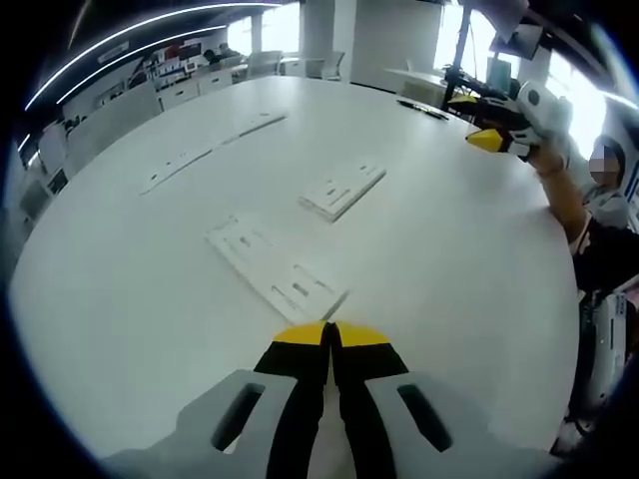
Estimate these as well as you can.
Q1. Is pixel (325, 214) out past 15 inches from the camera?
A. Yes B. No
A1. B

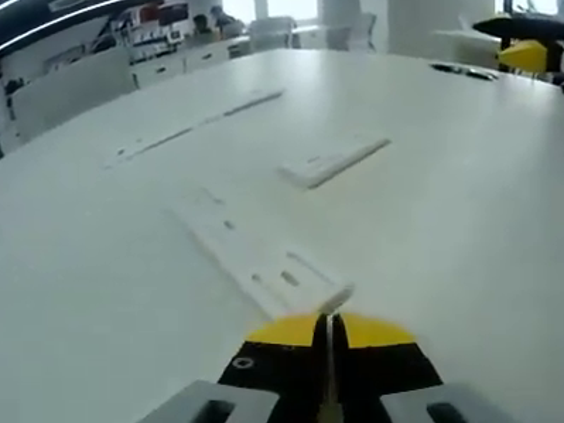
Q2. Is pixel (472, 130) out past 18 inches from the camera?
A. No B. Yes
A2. A

